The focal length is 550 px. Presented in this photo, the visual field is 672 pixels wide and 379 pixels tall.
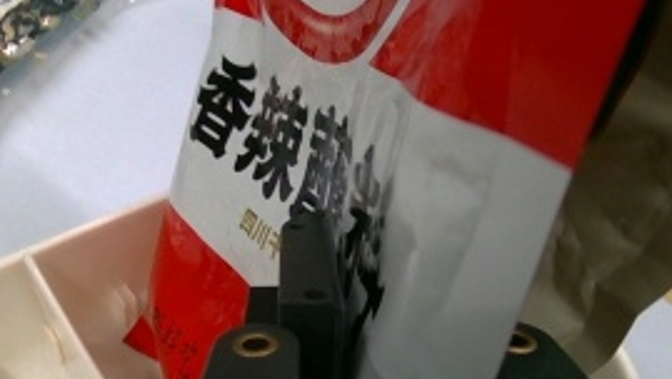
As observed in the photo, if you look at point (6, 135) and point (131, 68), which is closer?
point (6, 135)

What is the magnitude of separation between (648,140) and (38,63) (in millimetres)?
283

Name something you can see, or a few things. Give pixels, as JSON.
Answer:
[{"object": "bag", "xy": [403, 108]}]

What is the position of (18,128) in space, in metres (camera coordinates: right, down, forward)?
(-0.154, -0.030, 0.257)

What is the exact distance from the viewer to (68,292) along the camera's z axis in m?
0.170

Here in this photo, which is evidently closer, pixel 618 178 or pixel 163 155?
pixel 618 178

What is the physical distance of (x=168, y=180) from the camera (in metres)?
0.256

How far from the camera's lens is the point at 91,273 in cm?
17.3

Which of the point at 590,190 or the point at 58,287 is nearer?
the point at 590,190

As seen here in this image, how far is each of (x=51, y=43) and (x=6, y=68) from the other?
0.031 metres

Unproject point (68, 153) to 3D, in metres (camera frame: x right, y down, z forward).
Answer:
(-0.128, -0.017, 0.254)

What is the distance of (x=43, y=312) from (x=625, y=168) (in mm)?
165

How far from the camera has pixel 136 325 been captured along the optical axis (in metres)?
0.193

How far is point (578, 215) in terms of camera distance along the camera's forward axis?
0.107 metres

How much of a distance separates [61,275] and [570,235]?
14.5 centimetres

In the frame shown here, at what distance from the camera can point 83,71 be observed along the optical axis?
11.70 inches

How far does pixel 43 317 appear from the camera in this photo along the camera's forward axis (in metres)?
0.168

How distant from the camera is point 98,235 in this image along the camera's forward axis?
16.7 centimetres
